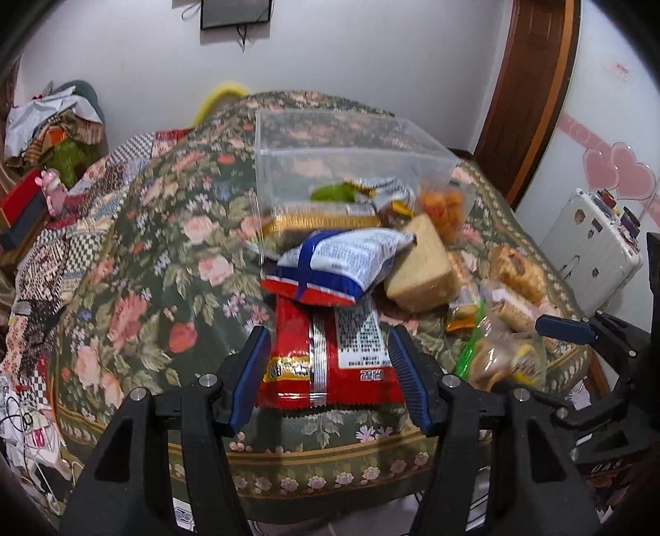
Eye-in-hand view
Out of the spot at (247,84) and the spot at (166,183), closest to the camera is the spot at (166,183).
From where the picture was taken, the spot at (298,276) is about sixteen centimetres away.
Looking through the camera, the spot at (248,124) is about fifty-three centimetres away.
The camera sees the spot at (425,377) at a depth of eight centimetres.
In this image, the depth of the spot at (232,161) is roughly thirty-three centimetres.
In this image, the depth of the spot at (429,345) is roughly eighteen centimetres.
The spot at (425,377) and the spot at (166,183) sit about forty centimetres from each other.
